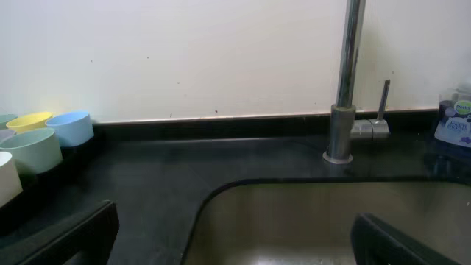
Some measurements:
State the distance between the gripper fingertips and the cup seen at (71, 124). [centimetres] Roughly is fine. Tell me briefly.
Something like 44 centimetres.

If the gripper moves 50 centimetres in the direction it points, is it still short of the faucet, or not? True or false?
False

Does reaching the faucet mean moving the hand left or right? Tell me briefly.
Going by the photo, right.

